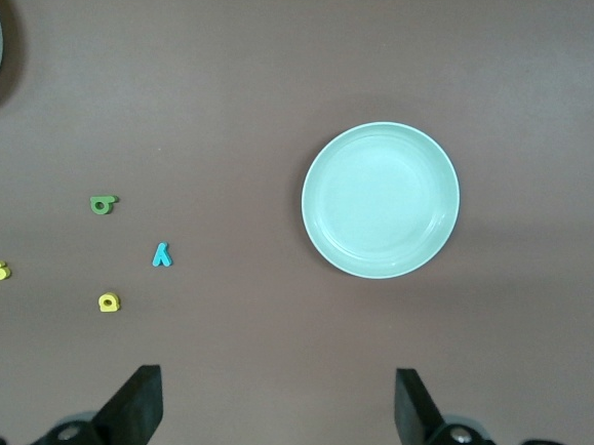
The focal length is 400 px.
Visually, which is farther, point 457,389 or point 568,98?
point 457,389

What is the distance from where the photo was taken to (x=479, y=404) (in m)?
0.58

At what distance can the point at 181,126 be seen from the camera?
511 millimetres

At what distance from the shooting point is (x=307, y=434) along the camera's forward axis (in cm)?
59.7

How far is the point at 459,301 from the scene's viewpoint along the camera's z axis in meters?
0.55

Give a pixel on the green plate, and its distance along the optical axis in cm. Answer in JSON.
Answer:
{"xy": [381, 200], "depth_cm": 51.9}

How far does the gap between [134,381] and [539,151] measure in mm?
543

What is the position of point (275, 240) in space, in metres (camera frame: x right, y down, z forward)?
(-0.029, 0.025, 0.538)

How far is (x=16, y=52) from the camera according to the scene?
0.50 metres

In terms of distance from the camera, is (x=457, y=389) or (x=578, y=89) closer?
(x=578, y=89)

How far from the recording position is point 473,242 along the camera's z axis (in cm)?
53.0

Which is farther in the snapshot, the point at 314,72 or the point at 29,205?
the point at 29,205

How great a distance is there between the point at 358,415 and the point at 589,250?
0.40 metres

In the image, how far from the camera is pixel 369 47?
48.8cm

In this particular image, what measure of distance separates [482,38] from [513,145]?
13.8cm

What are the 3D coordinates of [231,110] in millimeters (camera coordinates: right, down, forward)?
(-83, -141, 506)

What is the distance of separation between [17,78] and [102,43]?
0.383 ft

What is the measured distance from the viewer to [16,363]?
1.921ft
